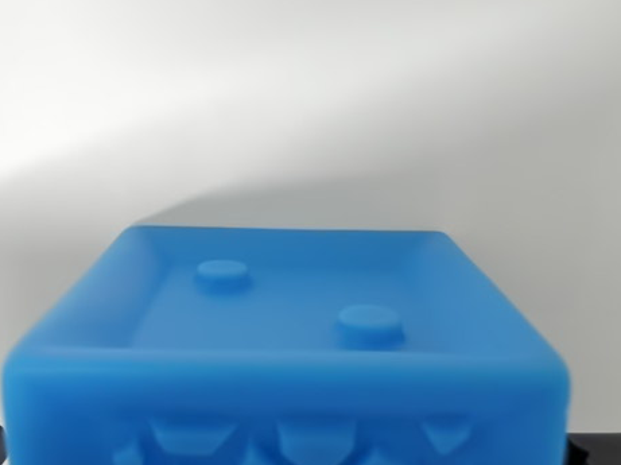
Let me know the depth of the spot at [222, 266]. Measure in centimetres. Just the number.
9.4
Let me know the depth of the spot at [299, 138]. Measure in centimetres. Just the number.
11.0
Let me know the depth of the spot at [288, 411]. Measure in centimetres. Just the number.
6.7
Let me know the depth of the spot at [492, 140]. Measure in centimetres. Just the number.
11.2
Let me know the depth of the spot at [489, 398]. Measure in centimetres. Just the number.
6.7
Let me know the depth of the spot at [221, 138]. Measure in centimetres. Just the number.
11.0
